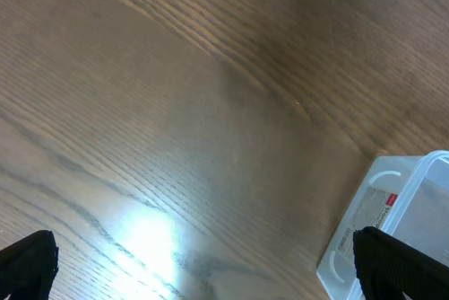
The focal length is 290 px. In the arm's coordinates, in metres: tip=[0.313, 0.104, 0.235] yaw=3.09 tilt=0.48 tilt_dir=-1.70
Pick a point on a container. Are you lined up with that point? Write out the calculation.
Container: at (427, 198)
Spot straight below the gripper: (206, 171)
Offset right in the picture ≈ 0.264 m
Offset up in the picture ≈ -0.030 m
Picture right, in the arm's axes = (cos(yaw), sin(yaw)) = (cos(3.09), sin(3.09)) = (-0.999, 0.052)
Picture up, in the arm's axes = (-sin(yaw), cos(yaw)) = (-0.052, -0.999)
Move = offset right × picture right + offset up × picture up = 0.264 × (-0.999, 0.052) + (-0.030) × (-0.052, -0.999) = (-0.262, 0.044) m
Goal = tip + move = (0.313, 0.104) + (-0.262, 0.044) = (0.051, 0.148) m
Length of the move = √((-0.262)² + 0.044²) = 0.266 m
Lined up (within 0.02 m)? 0.266 ≥ 0.02, so no
